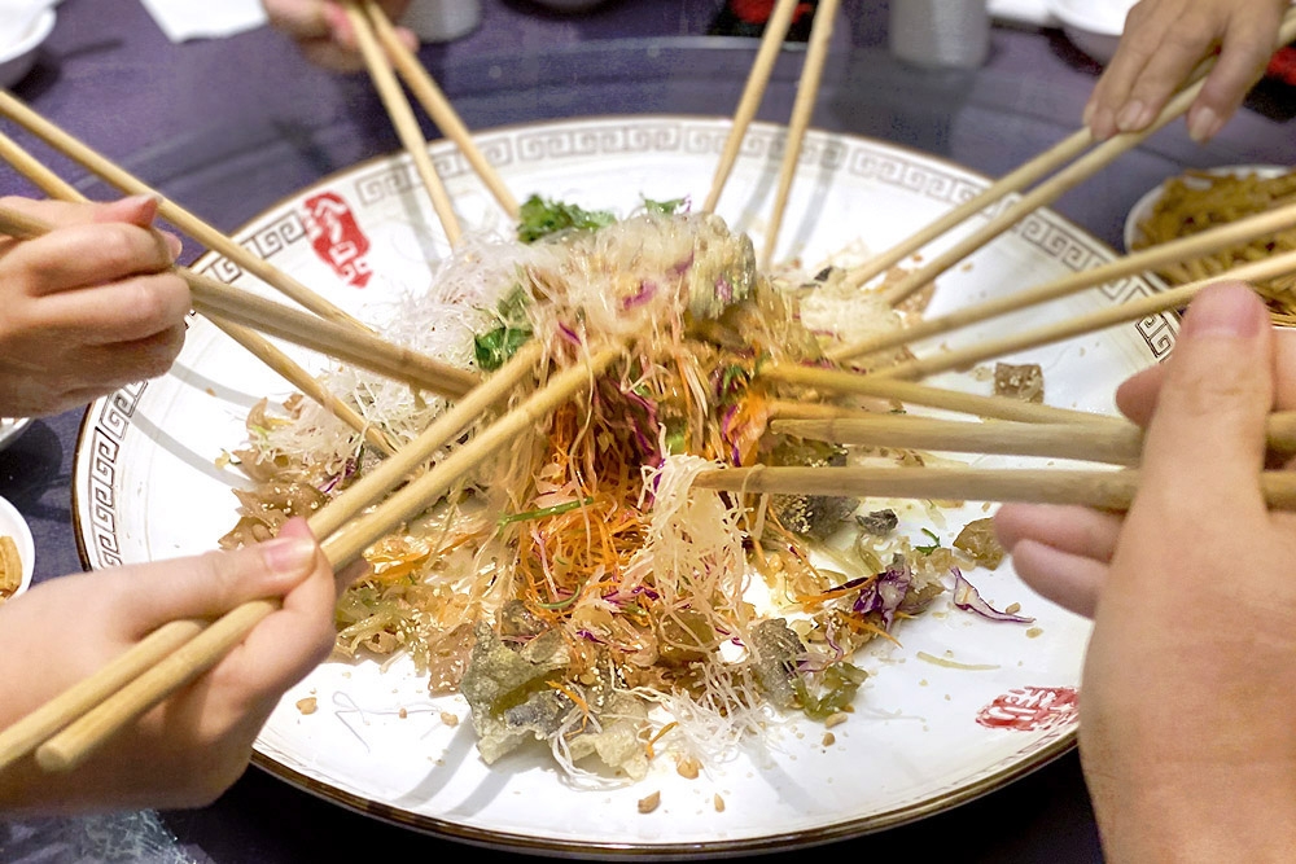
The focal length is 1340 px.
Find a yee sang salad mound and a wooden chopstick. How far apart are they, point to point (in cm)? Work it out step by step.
Yee sang salad mound: pixel (617, 501), depth ≈ 64.8 cm
Wooden chopstick: pixel (337, 555), depth ≈ 44.5 cm
Gap in the image plane ≈ 8.9 cm
Depth gap = 64.8 - 44.5 = 20.3 cm
Distance = √(gap in the image plane² + depth gap²) = √(8.9² + 20.3²) = 22.2 cm
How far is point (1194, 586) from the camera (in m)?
0.381
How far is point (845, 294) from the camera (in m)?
0.738
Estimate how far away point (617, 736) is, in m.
0.553
